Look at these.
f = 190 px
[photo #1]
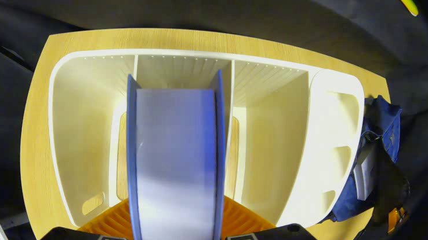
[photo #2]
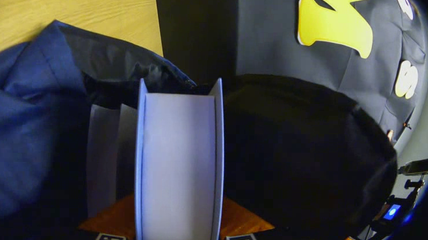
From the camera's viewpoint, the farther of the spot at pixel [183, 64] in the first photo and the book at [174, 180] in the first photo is the spot at pixel [183, 64] in the first photo.
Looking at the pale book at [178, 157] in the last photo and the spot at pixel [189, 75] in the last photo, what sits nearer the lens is the pale book at [178, 157] in the last photo.
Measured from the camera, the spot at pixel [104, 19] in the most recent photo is 17.5 centimeters away.
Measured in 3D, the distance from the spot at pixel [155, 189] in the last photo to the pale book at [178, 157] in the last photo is 2.1 centimeters.
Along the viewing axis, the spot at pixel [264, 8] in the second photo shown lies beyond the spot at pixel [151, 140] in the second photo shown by 24.0 centimeters.
